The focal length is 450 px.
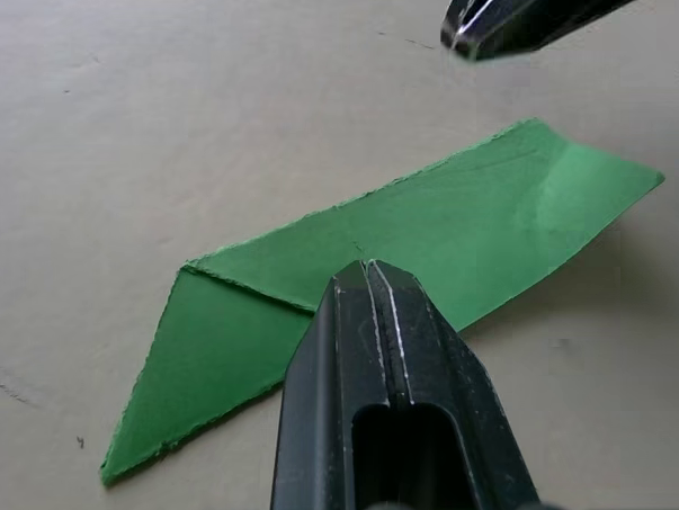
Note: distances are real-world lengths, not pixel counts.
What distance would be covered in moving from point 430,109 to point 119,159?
3.93 inches

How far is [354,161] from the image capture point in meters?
0.132

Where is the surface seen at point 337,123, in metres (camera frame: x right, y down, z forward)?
(-0.001, -0.042, 0.139)

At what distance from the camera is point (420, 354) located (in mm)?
64

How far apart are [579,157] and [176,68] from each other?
0.430 ft

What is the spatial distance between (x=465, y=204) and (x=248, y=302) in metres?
0.066

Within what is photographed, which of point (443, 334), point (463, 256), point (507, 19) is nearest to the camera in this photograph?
point (443, 334)

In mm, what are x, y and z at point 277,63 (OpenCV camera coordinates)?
(-21, -66, 150)

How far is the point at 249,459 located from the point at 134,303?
43mm

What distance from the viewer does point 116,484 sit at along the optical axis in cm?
8.0

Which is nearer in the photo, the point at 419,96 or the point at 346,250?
the point at 346,250

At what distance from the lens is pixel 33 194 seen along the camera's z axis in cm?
11.0

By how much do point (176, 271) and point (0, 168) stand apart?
0.058 m

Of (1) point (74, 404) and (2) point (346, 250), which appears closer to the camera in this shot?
(1) point (74, 404)

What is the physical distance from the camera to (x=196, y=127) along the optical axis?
5.06 inches

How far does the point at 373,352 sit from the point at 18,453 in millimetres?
71

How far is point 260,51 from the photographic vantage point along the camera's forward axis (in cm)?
15.2

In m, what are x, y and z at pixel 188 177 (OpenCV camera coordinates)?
(-0.041, -0.021, 0.119)

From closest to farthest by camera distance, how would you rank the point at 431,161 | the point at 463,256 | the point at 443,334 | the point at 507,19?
the point at 443,334 < the point at 507,19 < the point at 463,256 < the point at 431,161

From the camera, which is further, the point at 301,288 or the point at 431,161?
the point at 431,161

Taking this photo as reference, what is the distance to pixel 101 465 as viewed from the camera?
81mm

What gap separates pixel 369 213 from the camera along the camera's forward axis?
0.117 meters

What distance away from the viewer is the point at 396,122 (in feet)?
0.474
